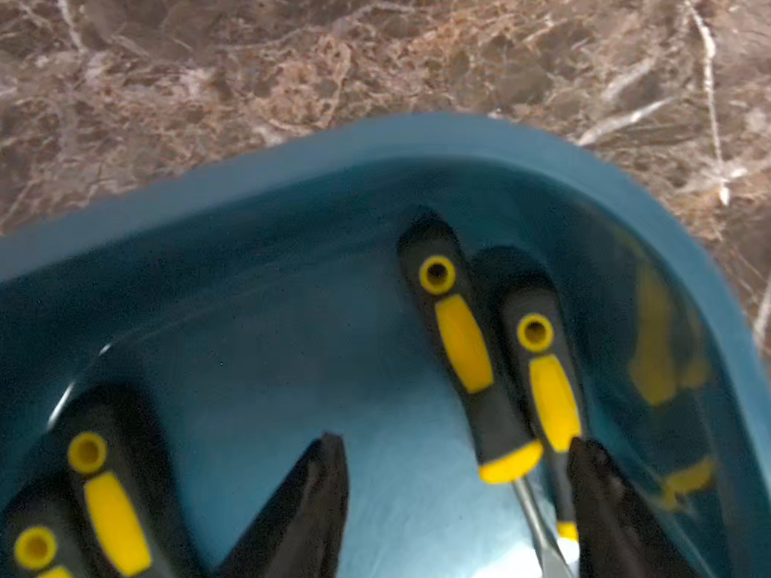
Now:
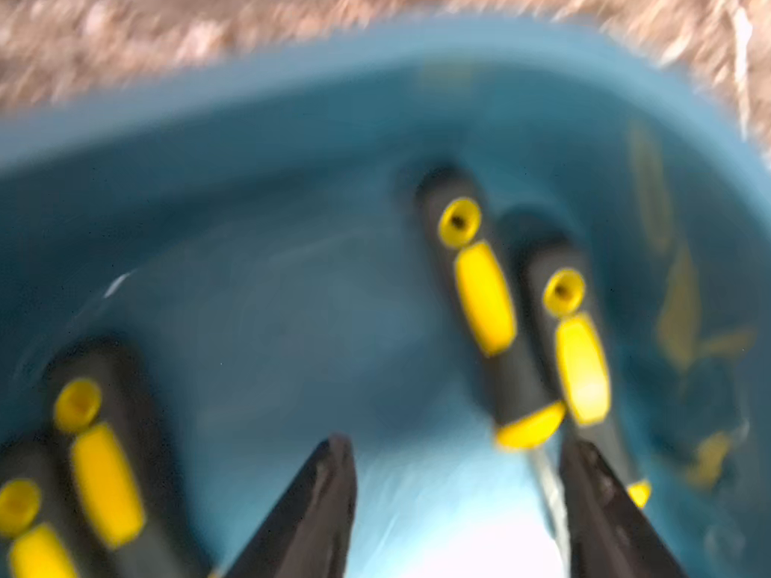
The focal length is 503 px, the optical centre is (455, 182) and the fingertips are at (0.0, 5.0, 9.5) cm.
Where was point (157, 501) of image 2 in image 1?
[163, 539]
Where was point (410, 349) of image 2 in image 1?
[397, 388]
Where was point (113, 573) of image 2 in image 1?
out of view
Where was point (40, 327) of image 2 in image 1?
[51, 380]
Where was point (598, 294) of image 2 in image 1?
[567, 333]
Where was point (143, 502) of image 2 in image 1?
[150, 539]
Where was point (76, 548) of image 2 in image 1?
out of view
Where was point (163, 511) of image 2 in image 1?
[169, 548]
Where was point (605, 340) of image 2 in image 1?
[575, 377]
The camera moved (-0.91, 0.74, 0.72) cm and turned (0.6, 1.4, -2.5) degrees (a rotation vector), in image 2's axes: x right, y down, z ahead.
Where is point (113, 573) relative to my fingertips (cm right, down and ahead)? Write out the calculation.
In image 1: out of view, so can't triangulate
Estimated depth ≈ 10.5 cm
Right of the camera ≈ -7.2 cm
Down from the camera ≈ 7.7 cm
Offset = (right, down, depth) − fingertips = (-7.2, 7.7, 10.5) − (0.0, 5.0, 9.5) = (-7.2, 2.7, 1.0) cm
Between the fingers? no
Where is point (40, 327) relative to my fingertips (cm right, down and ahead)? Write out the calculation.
In image 1: (51, 380)
Lens distortion: small, but non-square pixels can throw off triangulation
Estimated depth ≈ 11.0 cm
Right of the camera ≈ -9.1 cm
Down from the camera ≈ 3.0 cm
Offset = (right, down, depth) − fingertips = (-9.1, 3.0, 11.0) − (0.0, 5.0, 9.5) = (-9.1, -2.0, 1.5) cm
Between the fingers? no
